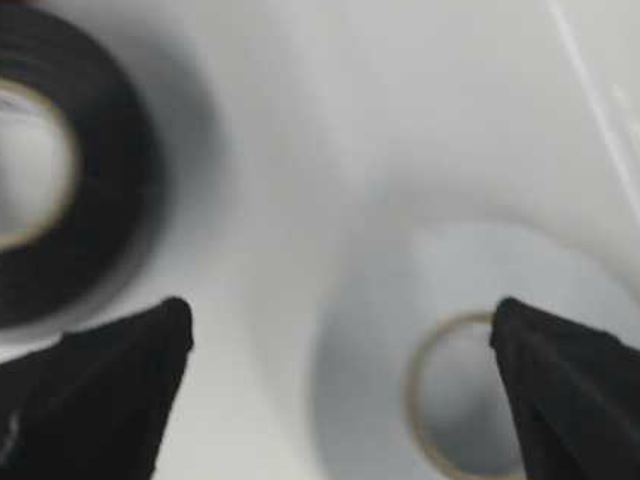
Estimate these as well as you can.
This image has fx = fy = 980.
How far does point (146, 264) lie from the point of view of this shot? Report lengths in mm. It's 219 mm away.
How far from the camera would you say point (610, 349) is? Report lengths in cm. The camera is 12.0 cm from point (610, 349).
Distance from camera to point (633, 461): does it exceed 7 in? nope
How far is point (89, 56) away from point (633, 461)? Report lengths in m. Best guess: 0.152 m.
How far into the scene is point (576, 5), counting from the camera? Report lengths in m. 0.235 m.
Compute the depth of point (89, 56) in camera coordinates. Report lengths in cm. About 21.2 cm from the camera.
